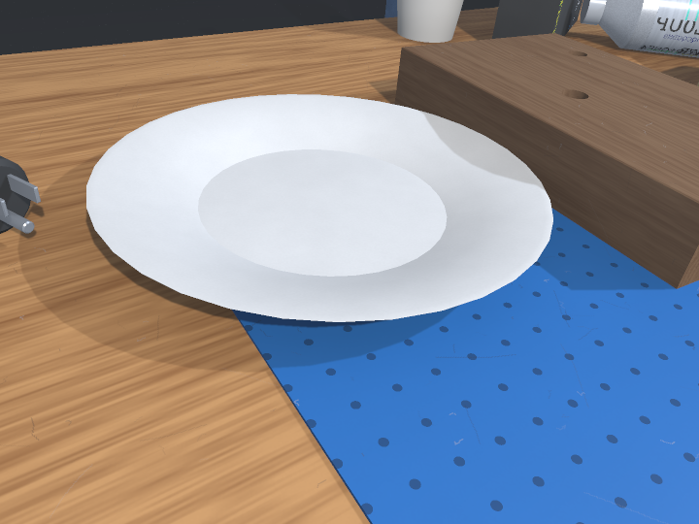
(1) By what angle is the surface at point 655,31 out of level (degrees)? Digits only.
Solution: 73
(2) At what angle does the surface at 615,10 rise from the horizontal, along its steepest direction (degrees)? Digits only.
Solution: 85
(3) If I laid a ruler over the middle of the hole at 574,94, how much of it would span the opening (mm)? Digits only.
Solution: 14
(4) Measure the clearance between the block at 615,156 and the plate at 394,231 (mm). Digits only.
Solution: 7
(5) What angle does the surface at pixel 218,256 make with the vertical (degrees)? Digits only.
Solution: 67
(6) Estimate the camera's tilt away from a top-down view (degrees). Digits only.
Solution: 55
